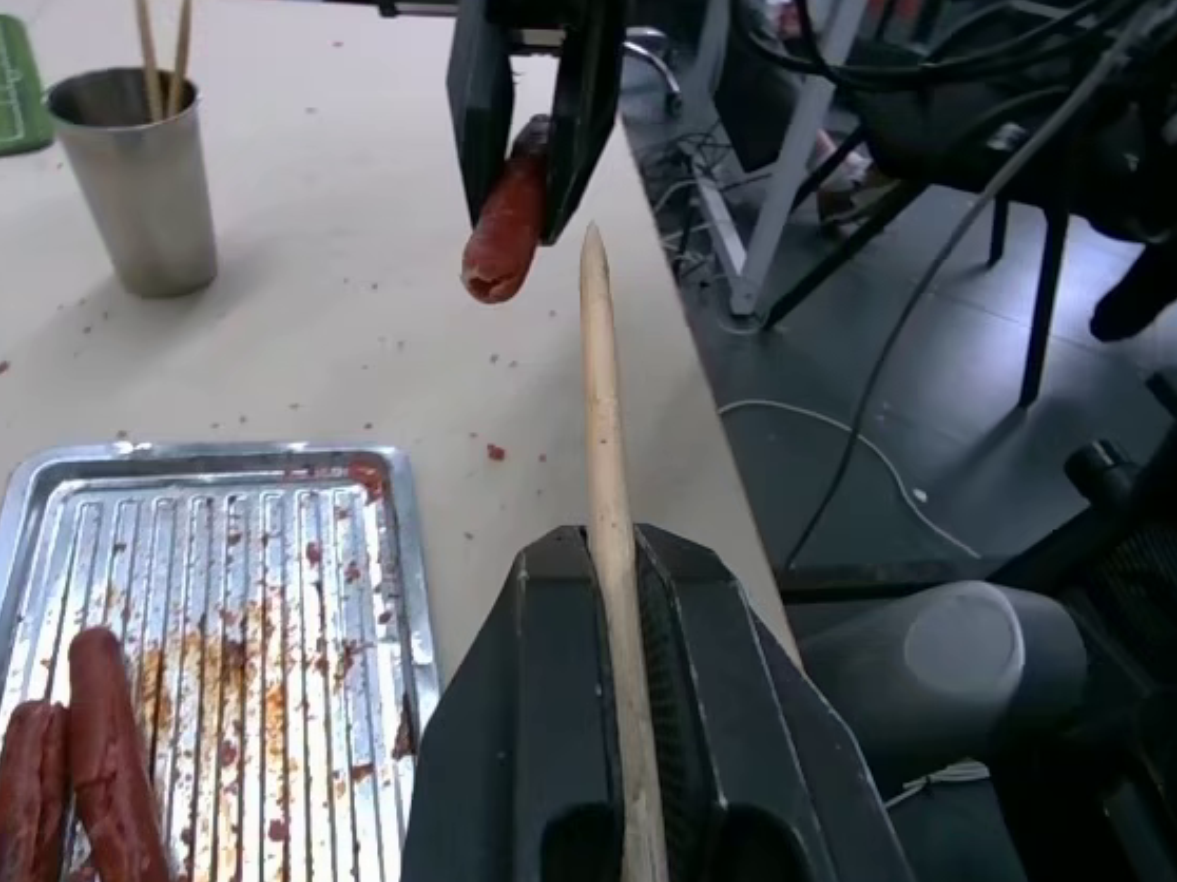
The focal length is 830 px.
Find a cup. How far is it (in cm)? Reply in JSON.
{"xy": [136, 180], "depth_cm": 34.8}
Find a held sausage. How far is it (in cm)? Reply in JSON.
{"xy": [503, 212], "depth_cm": 19.7}
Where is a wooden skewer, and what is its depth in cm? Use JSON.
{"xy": [597, 518], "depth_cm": 9.5}
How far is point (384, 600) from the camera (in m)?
0.278
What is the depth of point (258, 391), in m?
0.350
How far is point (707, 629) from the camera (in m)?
0.071
